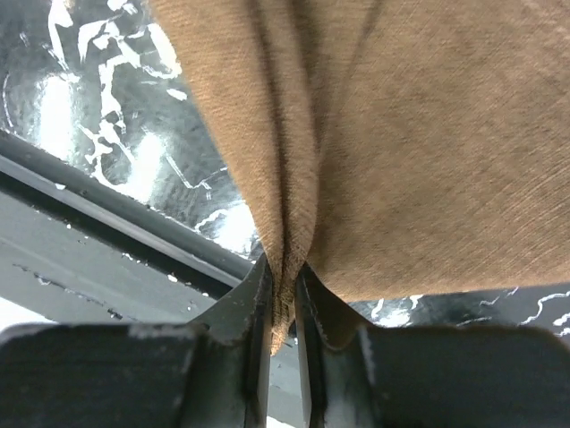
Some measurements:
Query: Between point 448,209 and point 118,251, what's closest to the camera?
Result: Point 448,209.
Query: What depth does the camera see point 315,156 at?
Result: 0.109m.
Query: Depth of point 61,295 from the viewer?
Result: 0.236m.
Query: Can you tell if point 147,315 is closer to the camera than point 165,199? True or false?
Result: False.
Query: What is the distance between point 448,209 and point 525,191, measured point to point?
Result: 0.023m.
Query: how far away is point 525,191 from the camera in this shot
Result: 0.107m.
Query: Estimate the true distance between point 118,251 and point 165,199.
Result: 0.057m.
